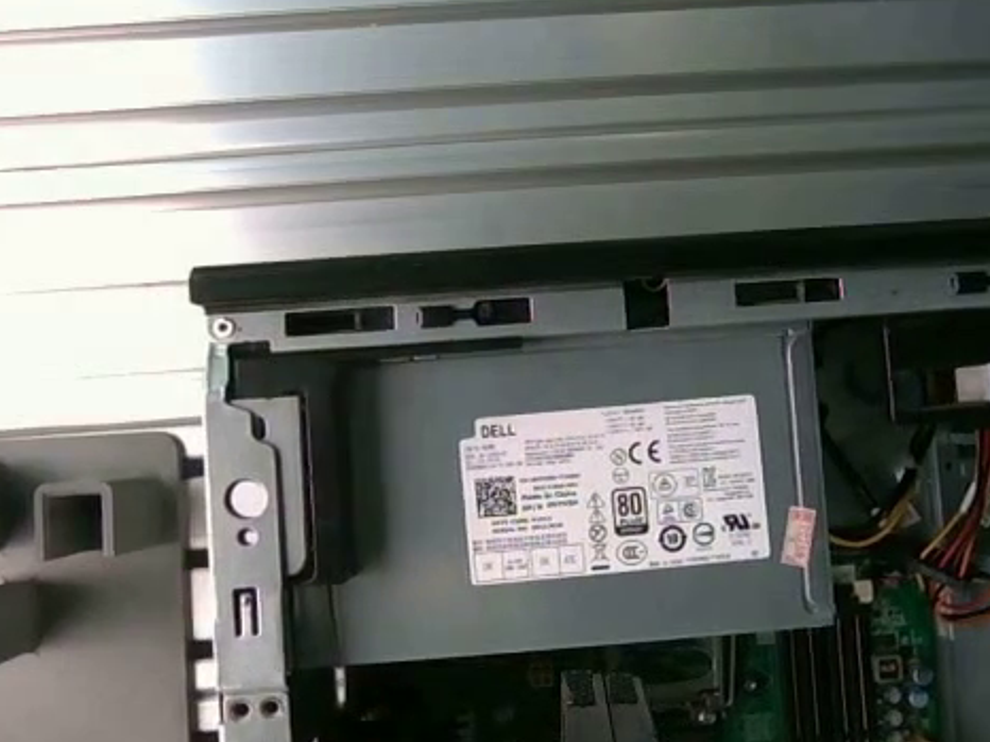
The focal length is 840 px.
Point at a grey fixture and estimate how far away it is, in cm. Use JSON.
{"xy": [20, 596], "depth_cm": 34.9}
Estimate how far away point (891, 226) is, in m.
0.213
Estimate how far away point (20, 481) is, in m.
0.363
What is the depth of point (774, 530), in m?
0.217
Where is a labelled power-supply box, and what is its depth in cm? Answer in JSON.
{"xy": [572, 511], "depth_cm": 21.6}
